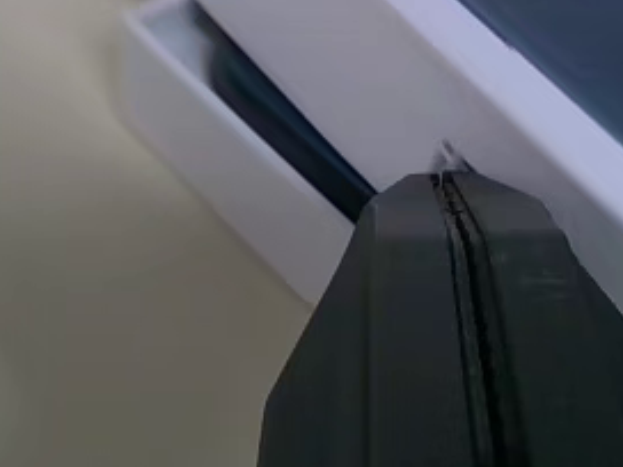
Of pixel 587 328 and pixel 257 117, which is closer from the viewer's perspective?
pixel 587 328

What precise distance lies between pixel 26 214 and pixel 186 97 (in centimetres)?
2.5

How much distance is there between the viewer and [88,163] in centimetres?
12.3

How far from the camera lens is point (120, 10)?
0.459ft

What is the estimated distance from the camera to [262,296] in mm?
119

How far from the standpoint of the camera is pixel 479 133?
9.4 cm

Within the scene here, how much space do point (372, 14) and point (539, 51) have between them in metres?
0.019

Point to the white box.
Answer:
(227, 170)

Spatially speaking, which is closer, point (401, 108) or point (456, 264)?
point (456, 264)

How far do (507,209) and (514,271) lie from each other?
0.45 inches

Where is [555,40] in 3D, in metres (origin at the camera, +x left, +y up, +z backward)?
(-0.028, 0.022, -0.099)

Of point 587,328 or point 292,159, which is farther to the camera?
point 292,159

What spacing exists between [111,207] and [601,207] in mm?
64

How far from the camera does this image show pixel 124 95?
0.129 meters

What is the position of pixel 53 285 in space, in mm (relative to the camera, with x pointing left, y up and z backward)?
(31, -6, -113)

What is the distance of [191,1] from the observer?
4.94 inches

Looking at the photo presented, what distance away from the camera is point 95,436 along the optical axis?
4.09 inches

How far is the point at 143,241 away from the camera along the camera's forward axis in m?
0.119
